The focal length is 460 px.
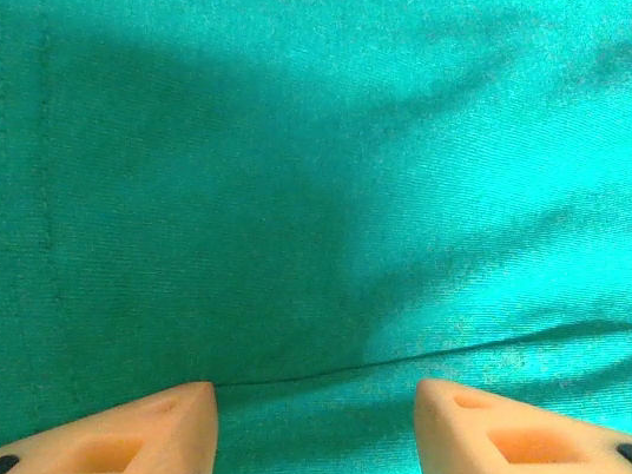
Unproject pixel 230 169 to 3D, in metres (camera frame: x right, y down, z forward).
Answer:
(-0.018, -0.014, 0.096)

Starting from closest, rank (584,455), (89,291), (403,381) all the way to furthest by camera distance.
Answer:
(584,455), (89,291), (403,381)

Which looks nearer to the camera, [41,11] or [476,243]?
[41,11]

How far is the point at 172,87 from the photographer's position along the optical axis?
8.9cm

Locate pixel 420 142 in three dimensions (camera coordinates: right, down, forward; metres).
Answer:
(0.025, -0.023, 0.110)

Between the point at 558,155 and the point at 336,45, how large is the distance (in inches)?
2.48

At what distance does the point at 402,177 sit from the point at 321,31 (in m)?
0.038

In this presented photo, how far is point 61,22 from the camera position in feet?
0.265

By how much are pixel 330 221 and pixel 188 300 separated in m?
0.036

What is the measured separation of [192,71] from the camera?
9.1 cm

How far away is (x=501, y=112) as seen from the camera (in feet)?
0.373

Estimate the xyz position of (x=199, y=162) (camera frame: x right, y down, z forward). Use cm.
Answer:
(-2.4, -1.5, 9.3)

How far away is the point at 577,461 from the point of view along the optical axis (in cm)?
6.3

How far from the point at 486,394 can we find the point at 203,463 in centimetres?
5.3

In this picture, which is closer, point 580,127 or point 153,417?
point 153,417

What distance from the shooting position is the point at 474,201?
112 mm

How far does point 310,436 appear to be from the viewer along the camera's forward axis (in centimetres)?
10.1

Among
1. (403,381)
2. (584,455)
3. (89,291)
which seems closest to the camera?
(584,455)

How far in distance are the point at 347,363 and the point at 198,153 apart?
0.057 meters

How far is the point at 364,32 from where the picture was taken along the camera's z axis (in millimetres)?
105

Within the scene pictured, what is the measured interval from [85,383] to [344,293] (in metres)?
0.056

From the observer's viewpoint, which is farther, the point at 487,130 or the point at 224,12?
the point at 487,130

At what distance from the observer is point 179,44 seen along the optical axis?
89mm
